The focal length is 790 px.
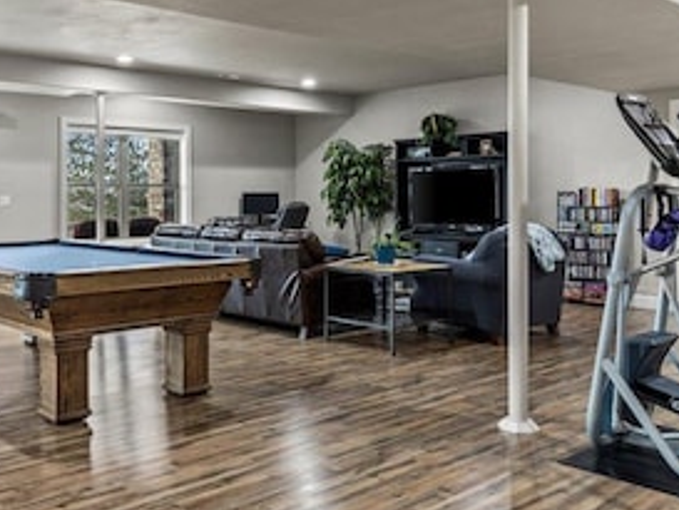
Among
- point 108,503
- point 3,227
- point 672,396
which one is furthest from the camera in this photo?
point 3,227

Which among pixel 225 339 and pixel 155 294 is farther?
pixel 225 339

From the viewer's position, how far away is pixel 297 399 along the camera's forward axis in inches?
178

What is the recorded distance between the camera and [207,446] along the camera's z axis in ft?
12.0

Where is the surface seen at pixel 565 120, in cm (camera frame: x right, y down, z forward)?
(250, -153, 934)

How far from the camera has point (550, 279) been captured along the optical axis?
6678mm

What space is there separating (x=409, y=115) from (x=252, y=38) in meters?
4.10

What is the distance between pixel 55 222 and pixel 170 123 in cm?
217

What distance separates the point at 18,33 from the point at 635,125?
5239 mm

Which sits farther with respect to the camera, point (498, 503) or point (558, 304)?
point (558, 304)

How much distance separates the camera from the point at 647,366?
153 inches

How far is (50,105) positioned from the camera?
28.9ft

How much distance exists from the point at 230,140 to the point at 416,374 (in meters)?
6.60

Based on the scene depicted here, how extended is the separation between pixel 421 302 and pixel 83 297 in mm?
3515

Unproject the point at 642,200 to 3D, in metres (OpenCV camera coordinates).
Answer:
(1.35, -0.25, 3.82)

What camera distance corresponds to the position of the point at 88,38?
6.87 metres

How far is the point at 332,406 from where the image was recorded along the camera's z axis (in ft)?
14.4

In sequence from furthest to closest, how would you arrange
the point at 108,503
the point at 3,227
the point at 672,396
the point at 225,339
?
the point at 3,227 > the point at 225,339 > the point at 672,396 > the point at 108,503

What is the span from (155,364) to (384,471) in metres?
2.46

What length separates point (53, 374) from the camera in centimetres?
390

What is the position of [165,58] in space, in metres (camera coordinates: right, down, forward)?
(-1.82, -2.03, 7.99)

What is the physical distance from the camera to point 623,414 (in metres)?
3.97

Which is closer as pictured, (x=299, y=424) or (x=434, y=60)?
(x=299, y=424)
